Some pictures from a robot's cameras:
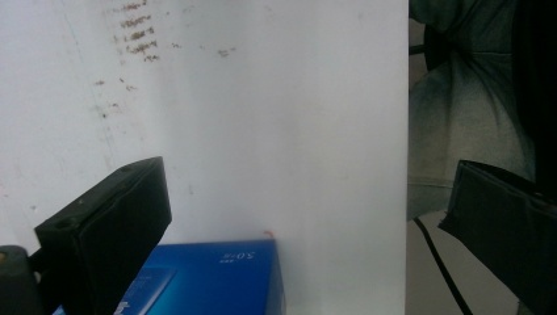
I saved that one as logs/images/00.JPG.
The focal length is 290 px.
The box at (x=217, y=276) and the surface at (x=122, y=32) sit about 239 mm from each other.
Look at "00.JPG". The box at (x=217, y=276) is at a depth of 260 mm.
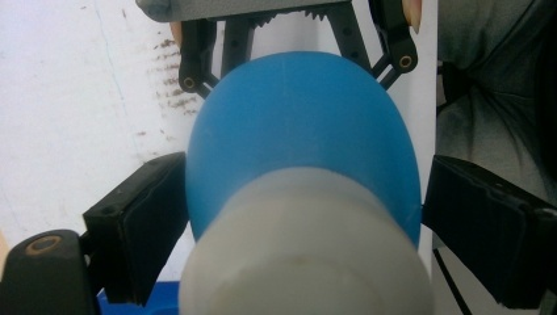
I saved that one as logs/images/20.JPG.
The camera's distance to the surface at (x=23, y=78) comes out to 288 mm.
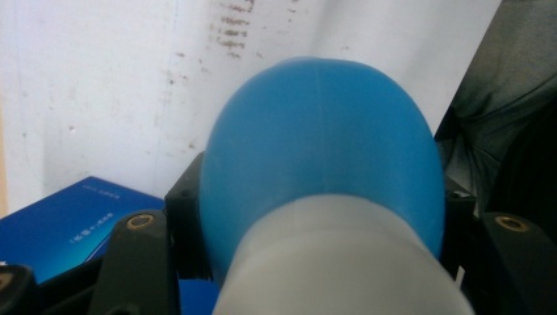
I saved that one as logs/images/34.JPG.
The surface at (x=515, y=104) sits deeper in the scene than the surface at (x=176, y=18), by 96 mm.
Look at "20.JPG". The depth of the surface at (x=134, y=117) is 289 mm.
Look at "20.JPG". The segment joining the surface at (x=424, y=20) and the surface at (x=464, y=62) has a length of 214 mm.
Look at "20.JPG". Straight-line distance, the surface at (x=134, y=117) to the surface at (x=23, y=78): 119 mm.
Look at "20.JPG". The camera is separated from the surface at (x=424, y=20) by 241 mm.
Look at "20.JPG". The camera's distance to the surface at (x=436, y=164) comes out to 91 mm.
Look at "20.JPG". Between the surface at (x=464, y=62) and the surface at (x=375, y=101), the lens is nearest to the surface at (x=375, y=101).
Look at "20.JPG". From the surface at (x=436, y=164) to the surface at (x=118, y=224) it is 91 mm.
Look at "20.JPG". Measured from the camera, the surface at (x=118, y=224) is 64 mm away.
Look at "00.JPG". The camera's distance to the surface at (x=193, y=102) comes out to 273 mm.
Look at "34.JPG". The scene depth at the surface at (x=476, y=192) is 430 mm.
